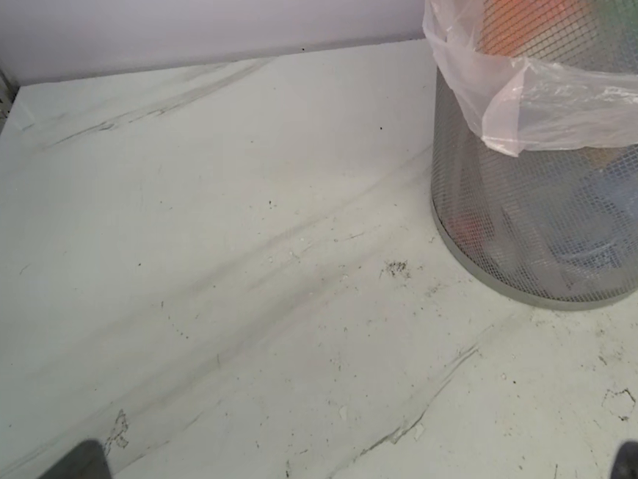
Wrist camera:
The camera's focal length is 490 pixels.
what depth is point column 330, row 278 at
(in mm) 441
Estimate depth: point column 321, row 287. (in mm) 437
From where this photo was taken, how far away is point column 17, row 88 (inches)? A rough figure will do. 26
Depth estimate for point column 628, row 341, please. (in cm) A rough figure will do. 38
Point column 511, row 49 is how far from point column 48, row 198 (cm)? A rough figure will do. 47
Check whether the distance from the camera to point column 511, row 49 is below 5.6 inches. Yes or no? no
